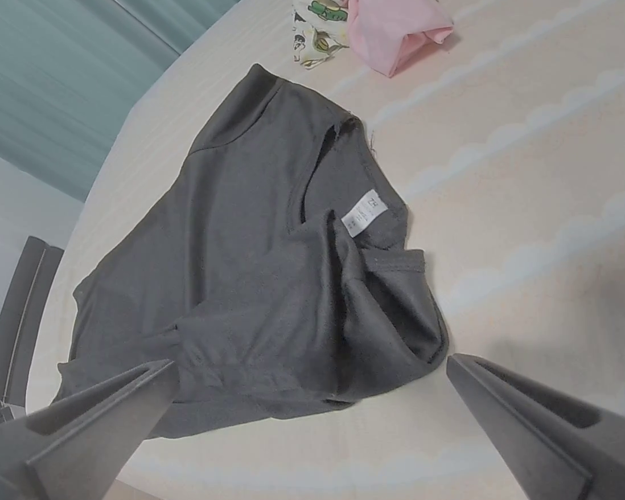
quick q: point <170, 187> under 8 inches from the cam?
no
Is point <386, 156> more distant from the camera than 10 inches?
no
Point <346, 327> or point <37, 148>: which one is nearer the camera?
point <346, 327>
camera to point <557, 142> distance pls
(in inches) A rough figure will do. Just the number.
5
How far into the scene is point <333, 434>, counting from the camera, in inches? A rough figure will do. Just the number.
6
